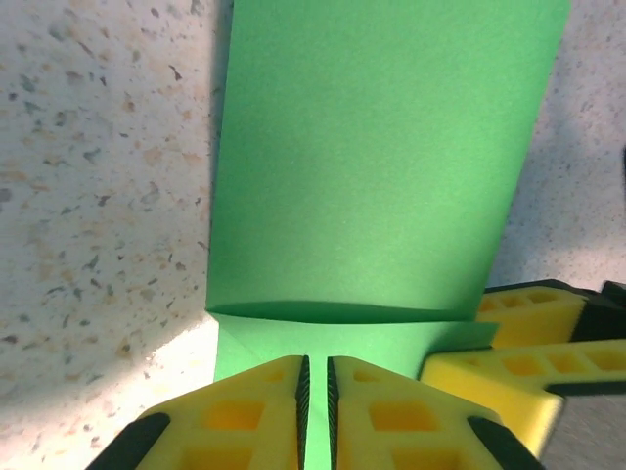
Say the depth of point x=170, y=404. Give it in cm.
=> About 6.6 centimetres.
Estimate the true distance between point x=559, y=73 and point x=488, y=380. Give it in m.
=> Close to 0.154 metres.
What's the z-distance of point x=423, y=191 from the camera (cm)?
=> Somewhere near 12.1 centimetres.
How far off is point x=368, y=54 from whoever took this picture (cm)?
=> 10.4 centimetres.
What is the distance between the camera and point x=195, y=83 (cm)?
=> Around 8.8 centimetres.
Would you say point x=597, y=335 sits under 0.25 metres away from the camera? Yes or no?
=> Yes
